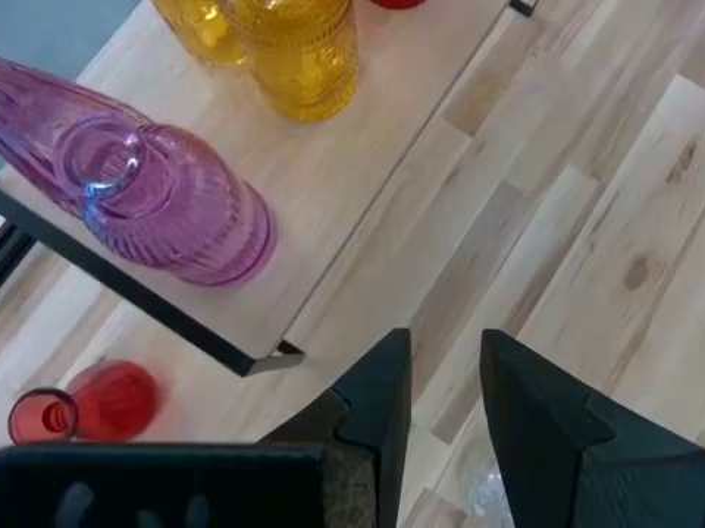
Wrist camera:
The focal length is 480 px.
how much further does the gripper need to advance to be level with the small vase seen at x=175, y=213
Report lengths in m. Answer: Looks like 0.085 metres.
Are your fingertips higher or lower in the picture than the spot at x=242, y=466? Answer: In the picture, the fingertips appear higher than the spot at x=242, y=466.
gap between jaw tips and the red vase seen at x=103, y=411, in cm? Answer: It's 32.8 centimetres.
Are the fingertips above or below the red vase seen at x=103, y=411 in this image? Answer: The fingertips appear above the red vase seen at x=103, y=411 in the image.
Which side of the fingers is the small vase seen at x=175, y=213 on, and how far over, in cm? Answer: Just about 10.2 centimetres to the left.
